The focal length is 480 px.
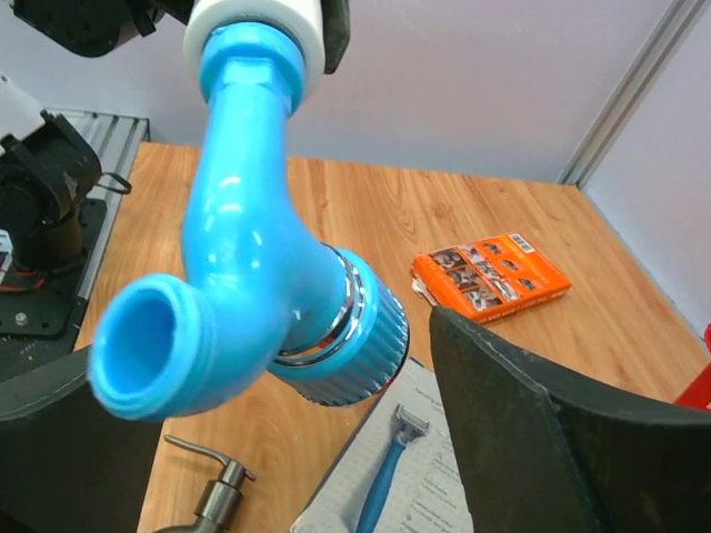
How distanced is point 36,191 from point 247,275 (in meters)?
0.377

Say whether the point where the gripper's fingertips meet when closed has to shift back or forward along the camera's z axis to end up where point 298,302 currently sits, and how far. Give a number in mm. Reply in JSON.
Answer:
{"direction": "back", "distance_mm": 54}

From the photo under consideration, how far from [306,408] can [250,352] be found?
37.2 centimetres

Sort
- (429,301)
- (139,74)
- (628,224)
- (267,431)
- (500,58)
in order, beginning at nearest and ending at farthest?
(267,431) < (429,301) < (139,74) < (500,58) < (628,224)

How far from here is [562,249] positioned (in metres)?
0.699

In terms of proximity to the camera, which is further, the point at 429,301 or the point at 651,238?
the point at 651,238

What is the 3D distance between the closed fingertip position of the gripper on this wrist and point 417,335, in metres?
0.384

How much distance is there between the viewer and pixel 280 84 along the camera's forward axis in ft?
0.373

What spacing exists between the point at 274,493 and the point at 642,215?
666 mm

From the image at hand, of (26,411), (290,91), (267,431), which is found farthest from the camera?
(267,431)

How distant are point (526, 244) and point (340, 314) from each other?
0.579m

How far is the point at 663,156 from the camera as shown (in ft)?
2.371

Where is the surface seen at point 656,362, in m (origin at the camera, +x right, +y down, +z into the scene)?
(0.342, 0.110, 0.578)

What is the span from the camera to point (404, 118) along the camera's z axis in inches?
29.65

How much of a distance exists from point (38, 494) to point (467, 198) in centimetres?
71.8

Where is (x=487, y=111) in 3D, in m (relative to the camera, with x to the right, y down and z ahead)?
(0.204, -0.243, 0.768)

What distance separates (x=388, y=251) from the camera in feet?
1.994

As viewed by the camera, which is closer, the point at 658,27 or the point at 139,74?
the point at 139,74

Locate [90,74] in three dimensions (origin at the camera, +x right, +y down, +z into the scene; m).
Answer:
(-0.374, -0.271, 0.635)

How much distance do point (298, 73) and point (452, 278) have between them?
1.528 ft

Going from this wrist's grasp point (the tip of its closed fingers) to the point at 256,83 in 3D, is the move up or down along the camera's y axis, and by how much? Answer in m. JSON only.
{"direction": "up", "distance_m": 0.060}

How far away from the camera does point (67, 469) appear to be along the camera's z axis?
0.255 feet

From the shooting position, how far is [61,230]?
416 mm

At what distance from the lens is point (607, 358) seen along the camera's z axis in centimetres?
56.4

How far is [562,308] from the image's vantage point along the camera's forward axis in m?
0.607

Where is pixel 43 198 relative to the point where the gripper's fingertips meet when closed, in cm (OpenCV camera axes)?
(-23.7, -7.4, 22.1)

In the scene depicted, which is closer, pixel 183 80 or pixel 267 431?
pixel 267 431
